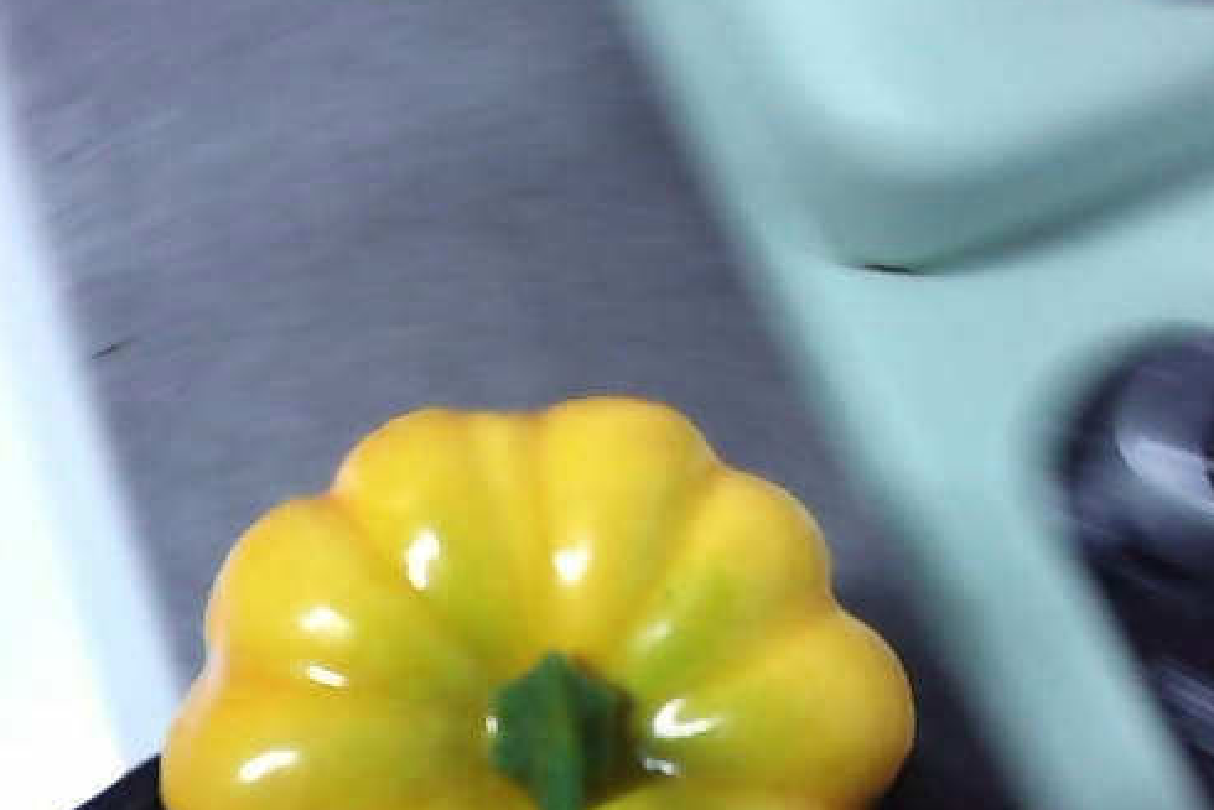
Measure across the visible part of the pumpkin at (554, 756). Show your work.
Physical span ≈ 7.4 cm
Edge pixels: (164, 756), (903, 756)
Span in the image = 903 - 164 = 739 px
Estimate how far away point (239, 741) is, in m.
0.103
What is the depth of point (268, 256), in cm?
27.4
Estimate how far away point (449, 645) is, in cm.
10.6
